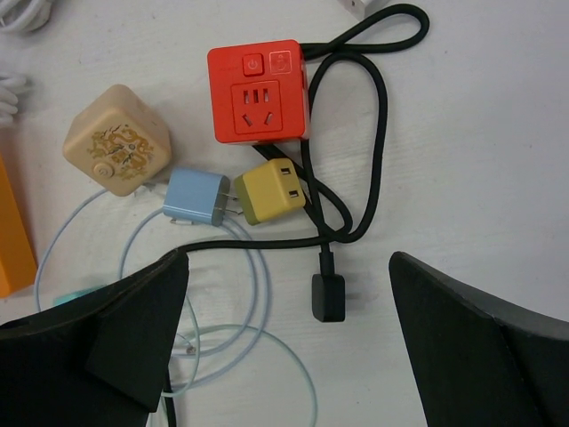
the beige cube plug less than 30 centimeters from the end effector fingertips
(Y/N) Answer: Y.
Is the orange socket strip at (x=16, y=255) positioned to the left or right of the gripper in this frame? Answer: Left.
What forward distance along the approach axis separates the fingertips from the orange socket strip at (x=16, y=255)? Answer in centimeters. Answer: 9 centimeters.
